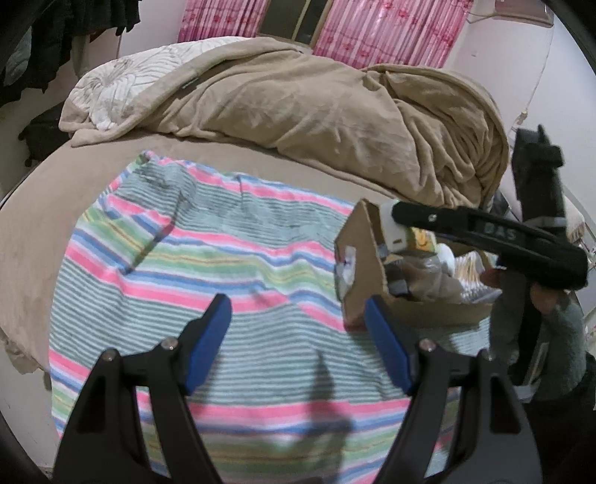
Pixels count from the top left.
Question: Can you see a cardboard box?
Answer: yes

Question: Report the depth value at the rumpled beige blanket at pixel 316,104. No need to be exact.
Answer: 39 cm from the camera.

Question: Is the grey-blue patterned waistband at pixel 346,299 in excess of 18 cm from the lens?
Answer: I don't see any grey-blue patterned waistband in this image.

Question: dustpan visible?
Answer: no

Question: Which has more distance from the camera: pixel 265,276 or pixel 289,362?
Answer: It's pixel 265,276.

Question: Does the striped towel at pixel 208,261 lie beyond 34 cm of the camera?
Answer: no

